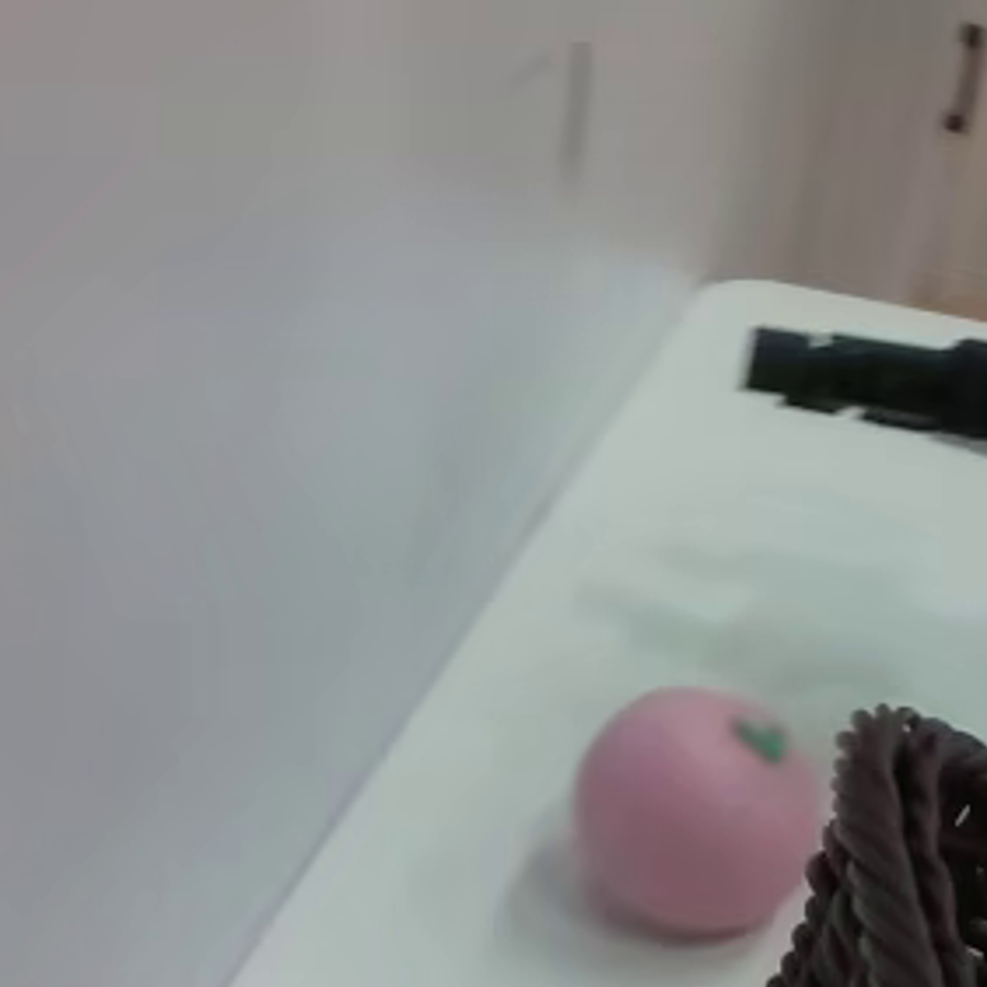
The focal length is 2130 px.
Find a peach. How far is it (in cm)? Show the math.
Location: (701, 817)
Endpoints: (661, 935), (730, 693)
Size in pixels = sqrt((730 - 661)**2 + (935 - 693)**2) = 252 px
True size ~ 6.4 cm
Depth = focal length * true size / size in pixels = 2130 * 6.4 / 252 = 54.1 cm
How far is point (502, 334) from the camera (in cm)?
60.3
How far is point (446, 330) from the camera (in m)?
0.553
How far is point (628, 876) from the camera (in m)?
0.531
